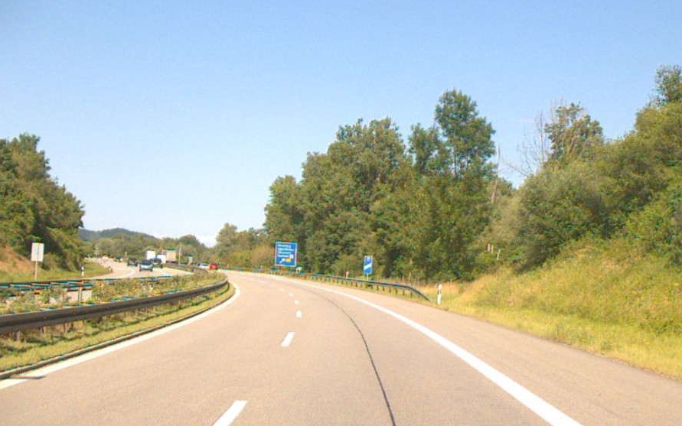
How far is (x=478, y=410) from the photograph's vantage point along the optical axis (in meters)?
13.9

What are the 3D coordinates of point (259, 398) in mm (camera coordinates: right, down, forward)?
(-1002, 2195, 15288)

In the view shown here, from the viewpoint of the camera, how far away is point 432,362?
69.5ft

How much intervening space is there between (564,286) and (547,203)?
10910mm

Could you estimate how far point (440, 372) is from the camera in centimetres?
1893

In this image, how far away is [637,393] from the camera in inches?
620

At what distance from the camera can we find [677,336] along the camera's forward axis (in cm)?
3139

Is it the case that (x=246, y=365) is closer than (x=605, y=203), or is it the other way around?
(x=246, y=365)

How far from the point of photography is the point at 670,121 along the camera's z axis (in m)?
53.8

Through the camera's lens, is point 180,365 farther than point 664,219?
No

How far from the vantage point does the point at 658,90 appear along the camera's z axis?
62.6 metres

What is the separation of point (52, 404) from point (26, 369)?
5.11 m

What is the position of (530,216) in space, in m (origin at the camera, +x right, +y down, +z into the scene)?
(9.66, 0.19, 62.73)

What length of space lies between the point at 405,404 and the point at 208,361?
7915 millimetres

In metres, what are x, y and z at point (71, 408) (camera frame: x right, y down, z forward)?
(-3.12, 2.15, 14.38)

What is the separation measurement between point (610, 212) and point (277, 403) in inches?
1916

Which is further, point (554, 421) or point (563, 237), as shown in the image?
point (563, 237)

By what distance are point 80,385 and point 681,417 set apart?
332 inches

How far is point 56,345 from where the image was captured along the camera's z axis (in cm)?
2334

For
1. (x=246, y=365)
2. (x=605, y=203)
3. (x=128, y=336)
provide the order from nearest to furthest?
(x=246, y=365)
(x=128, y=336)
(x=605, y=203)

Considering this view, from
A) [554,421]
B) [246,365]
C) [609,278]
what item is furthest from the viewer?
[609,278]

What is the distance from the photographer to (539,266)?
63504mm

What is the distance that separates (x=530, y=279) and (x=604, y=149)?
713 centimetres
